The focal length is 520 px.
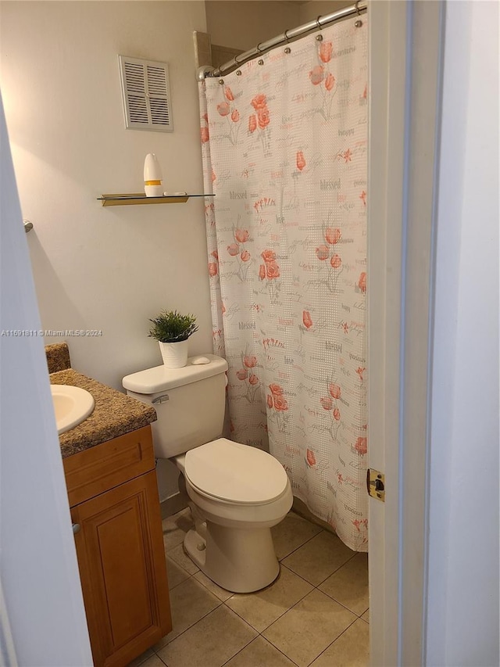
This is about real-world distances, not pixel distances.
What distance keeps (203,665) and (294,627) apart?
1.10 ft

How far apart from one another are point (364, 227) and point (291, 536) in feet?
4.58

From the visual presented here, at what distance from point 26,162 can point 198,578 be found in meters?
1.68

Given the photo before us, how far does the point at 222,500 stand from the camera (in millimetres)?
1799

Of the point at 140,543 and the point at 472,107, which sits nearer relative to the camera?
the point at 472,107

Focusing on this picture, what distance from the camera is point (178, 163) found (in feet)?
7.11

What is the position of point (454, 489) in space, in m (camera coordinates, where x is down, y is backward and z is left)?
(0.27, -0.91, -0.36)

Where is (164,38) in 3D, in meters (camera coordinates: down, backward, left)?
(-1.15, -2.03, 0.33)

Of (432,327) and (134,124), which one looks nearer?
(432,327)

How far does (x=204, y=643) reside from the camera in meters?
1.75

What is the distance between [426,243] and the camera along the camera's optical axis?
2.52 feet

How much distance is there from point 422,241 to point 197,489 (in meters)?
1.38

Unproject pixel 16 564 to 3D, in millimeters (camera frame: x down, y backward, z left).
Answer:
(231, -517, 234)

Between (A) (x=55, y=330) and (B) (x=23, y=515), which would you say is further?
(A) (x=55, y=330)

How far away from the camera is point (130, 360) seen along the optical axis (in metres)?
2.15

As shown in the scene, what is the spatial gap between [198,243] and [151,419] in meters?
1.00

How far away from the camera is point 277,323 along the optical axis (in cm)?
212

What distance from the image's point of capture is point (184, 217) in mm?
2223

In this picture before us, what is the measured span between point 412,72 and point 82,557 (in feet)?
4.54

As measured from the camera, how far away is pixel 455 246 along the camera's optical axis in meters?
0.79

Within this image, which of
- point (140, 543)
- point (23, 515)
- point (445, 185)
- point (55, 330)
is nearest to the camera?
point (23, 515)

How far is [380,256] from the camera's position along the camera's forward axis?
83 centimetres

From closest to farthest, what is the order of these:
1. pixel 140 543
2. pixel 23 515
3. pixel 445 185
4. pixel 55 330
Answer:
pixel 23 515 → pixel 445 185 → pixel 140 543 → pixel 55 330
